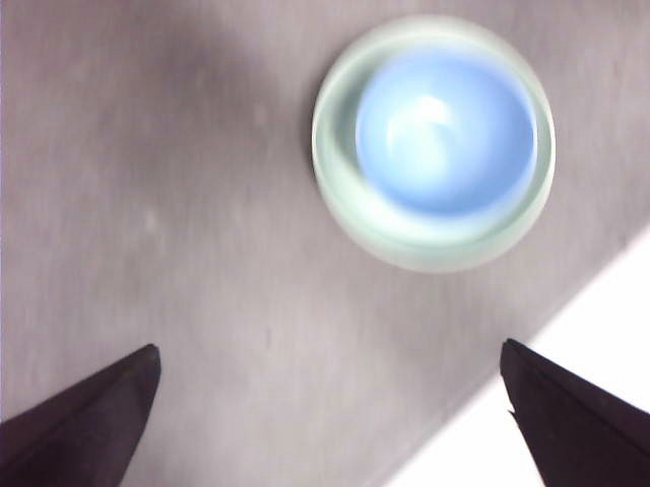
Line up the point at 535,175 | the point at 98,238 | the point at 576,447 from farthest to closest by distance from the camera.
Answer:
the point at 535,175
the point at 98,238
the point at 576,447

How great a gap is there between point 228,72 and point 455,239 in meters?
0.236

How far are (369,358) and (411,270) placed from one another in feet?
0.269

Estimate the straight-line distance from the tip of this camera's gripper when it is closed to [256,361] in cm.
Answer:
26.9

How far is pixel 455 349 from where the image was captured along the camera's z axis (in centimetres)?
39.1

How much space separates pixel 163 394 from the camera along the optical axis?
0.369 meters

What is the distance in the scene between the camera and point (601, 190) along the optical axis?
0.408m

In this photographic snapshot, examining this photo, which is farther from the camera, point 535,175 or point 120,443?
point 535,175

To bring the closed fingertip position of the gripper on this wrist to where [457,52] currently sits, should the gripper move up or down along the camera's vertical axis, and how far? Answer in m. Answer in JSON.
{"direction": "up", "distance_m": 0.174}

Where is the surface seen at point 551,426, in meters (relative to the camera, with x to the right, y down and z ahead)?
(0.046, 0.038, 0.097)

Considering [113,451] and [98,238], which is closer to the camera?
[113,451]

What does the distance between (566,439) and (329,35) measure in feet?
1.228

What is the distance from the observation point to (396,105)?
0.387 m

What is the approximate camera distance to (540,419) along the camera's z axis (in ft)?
0.332

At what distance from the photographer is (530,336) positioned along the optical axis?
0.397m

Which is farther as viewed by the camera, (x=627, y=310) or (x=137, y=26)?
(x=627, y=310)

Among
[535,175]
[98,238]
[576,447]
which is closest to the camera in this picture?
[576,447]

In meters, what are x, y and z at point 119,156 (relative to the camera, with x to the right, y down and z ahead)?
(-0.172, -0.071, 0.374)

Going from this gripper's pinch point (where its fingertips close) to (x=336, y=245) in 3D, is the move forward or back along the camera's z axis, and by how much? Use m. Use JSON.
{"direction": "forward", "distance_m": 0.262}

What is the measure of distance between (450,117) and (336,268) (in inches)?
6.30

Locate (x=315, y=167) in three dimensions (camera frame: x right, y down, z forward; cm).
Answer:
(-1.4, -6.0, 36.1)

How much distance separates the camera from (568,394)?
3.56 inches

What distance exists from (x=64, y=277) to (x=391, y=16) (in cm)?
34.6

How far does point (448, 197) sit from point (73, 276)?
0.307m

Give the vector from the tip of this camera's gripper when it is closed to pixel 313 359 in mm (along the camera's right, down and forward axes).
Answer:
(-17, 66, 257)

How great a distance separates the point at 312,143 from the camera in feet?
1.270

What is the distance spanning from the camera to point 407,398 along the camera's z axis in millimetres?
386
